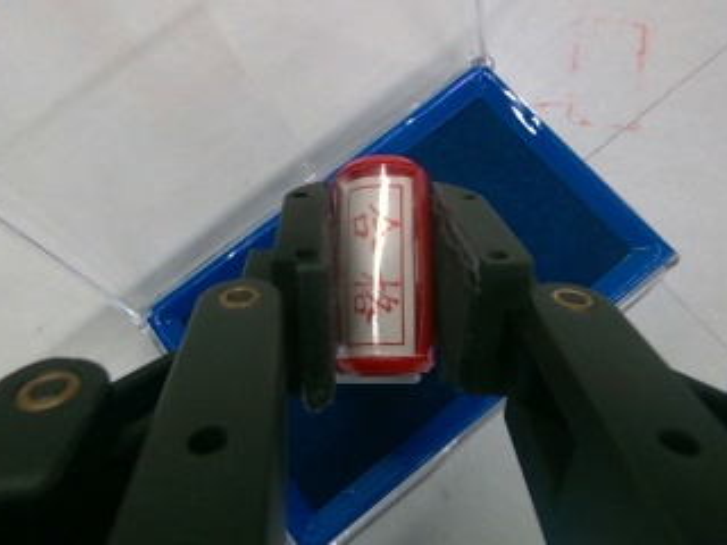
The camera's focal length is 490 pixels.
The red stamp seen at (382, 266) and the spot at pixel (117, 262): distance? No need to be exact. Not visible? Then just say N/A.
About 11 centimetres
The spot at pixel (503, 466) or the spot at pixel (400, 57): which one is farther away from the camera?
The spot at pixel (400, 57)
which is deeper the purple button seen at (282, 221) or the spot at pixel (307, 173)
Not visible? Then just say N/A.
N/A
